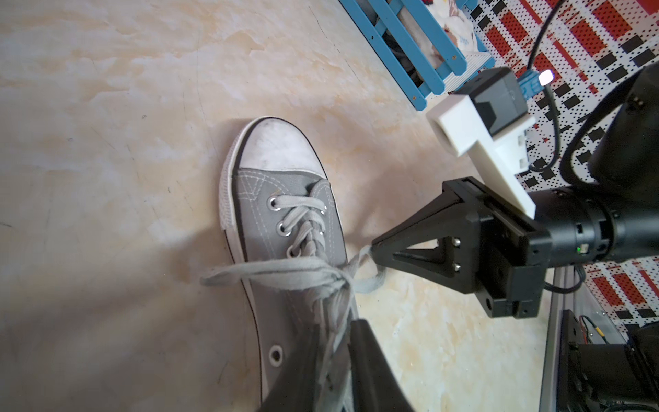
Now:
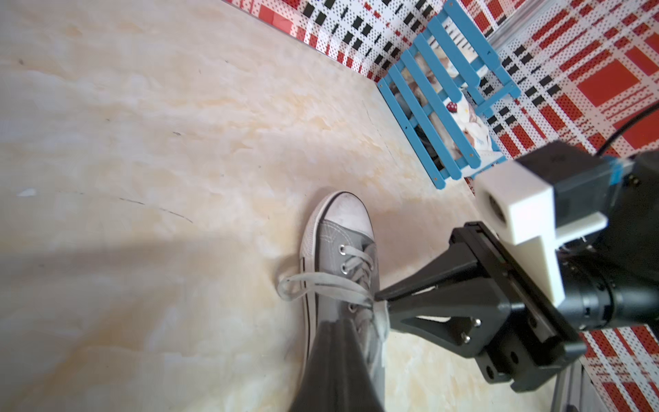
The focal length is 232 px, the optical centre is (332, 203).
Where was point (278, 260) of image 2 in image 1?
[192, 247]
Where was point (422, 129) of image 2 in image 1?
[392, 36]
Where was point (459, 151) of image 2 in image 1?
[440, 57]
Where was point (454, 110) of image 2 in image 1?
[430, 1]
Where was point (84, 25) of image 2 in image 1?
out of view
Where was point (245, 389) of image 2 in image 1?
out of view
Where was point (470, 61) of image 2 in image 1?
out of view
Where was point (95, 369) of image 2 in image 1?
out of view
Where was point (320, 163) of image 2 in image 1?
[250, 98]
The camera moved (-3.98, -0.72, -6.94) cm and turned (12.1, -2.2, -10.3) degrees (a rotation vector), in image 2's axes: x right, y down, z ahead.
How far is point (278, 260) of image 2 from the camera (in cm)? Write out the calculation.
Same point in image 1: (192, 247)
Lens distortion: small
With the camera's turn undone = (192, 247) rotated by (-12.1, 2.2, 10.3) degrees = (187, 272)
Parallax in x = 187 - 278 = -91 px
Pixels from centre = 187 - 332 = -145 px
Depth = (focal length * move right - pixels from centre * move ahead) / parallax = (232 * (-3.98) - (-145) * (-6.94)) / (-91) = (-923.36 - 1006.3) / (-91) = -1929.66 / (-91) = 21.2 cm
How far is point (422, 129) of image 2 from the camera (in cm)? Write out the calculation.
Same point in image 1: (392, 36)
Lens distortion: small, but non-square pixels can throw off triangulation
Depth ≈ 54.8 cm
